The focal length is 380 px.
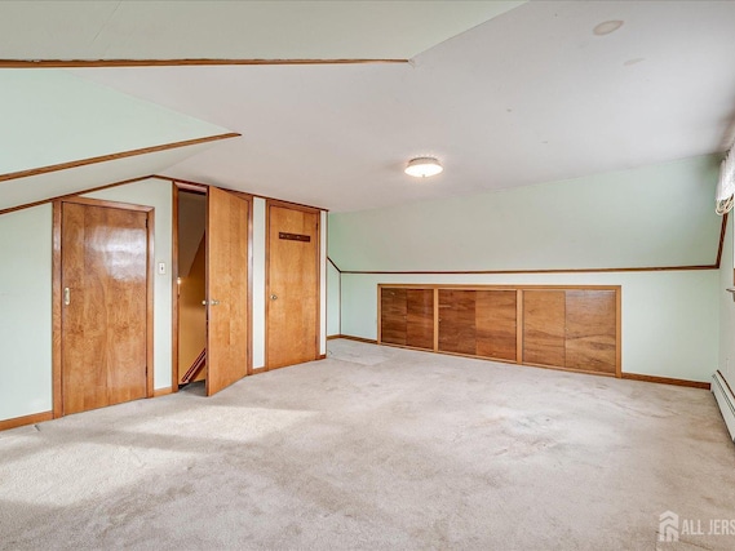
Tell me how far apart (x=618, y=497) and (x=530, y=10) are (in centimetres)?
218

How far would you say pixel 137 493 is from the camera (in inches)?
77.1

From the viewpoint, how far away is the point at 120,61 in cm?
127

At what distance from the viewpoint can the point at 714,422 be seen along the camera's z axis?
2692 mm

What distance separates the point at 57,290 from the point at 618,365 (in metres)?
5.25

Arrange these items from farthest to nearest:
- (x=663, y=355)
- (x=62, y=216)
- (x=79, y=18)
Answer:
(x=663, y=355), (x=62, y=216), (x=79, y=18)

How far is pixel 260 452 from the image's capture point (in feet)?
7.83

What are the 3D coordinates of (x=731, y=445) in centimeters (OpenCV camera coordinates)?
(233, 109, 232)

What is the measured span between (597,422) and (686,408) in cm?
93

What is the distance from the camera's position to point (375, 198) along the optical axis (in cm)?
428

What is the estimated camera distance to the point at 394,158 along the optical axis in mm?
2857

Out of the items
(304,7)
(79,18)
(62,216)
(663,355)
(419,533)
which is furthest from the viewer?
(663,355)

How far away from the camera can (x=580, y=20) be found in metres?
1.28

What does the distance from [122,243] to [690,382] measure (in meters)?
5.44

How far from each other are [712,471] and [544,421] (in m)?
0.97

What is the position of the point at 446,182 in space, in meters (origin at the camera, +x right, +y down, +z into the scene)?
(0.75, -0.87, 3.52)

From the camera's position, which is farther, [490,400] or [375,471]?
[490,400]

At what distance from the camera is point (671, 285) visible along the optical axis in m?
3.70

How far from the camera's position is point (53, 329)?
3.02 meters

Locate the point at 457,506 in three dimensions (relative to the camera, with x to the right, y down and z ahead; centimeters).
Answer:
(44, 111, 179)

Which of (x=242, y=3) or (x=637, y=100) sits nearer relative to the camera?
(x=242, y=3)

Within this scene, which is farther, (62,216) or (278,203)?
(278,203)

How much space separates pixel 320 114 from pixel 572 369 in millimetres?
3893
